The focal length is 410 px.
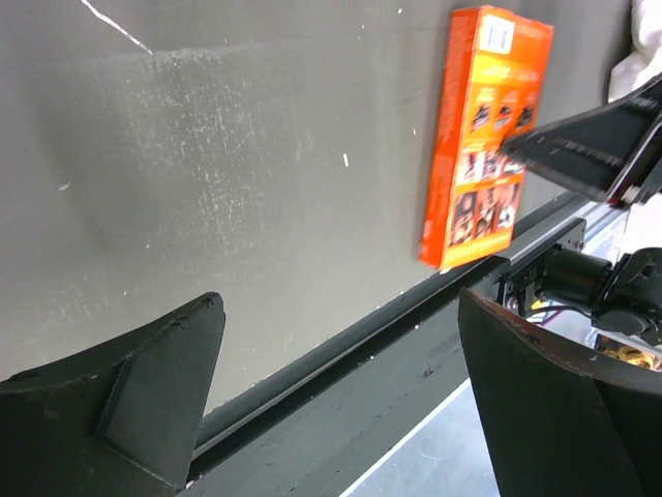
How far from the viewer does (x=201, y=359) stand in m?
0.126

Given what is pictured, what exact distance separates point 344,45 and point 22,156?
0.512 feet

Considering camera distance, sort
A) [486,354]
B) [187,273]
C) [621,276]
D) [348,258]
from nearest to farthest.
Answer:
[486,354] → [187,273] → [348,258] → [621,276]

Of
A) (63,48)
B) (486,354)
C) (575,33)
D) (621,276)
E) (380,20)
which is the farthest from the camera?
(621,276)

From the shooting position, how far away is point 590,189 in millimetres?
267

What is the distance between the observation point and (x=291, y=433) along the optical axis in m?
0.279

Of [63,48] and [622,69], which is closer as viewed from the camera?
[63,48]

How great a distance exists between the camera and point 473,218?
1.030 ft

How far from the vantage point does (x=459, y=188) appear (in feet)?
0.955

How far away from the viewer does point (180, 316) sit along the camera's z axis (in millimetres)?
116

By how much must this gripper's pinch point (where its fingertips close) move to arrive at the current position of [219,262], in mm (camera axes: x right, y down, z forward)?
(-60, -12, 55)

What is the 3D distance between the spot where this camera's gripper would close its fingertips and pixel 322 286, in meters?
0.109

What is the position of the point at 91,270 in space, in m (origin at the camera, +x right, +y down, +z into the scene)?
(-0.102, 0.009, 0.167)

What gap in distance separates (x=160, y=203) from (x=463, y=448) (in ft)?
1.533

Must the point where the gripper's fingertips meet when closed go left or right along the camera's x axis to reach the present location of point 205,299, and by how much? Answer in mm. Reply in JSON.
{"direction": "left", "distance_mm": 44}

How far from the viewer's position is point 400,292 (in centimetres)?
31.7

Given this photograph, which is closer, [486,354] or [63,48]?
[486,354]

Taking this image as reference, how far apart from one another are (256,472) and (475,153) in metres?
0.266

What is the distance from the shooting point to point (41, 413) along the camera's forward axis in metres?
0.060

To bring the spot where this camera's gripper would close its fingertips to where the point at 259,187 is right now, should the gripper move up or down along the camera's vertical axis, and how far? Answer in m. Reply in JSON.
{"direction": "up", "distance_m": 0.050}

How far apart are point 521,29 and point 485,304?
0.786 feet

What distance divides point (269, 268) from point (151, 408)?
0.135 meters

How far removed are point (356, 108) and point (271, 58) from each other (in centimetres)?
6.0

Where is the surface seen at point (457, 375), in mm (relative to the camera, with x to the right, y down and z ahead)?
(125, 130, 414)

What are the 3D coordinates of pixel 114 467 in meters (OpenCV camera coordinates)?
(-0.044, 0.043, 0.079)

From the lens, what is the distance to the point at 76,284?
0.164 meters

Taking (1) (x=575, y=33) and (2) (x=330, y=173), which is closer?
(2) (x=330, y=173)
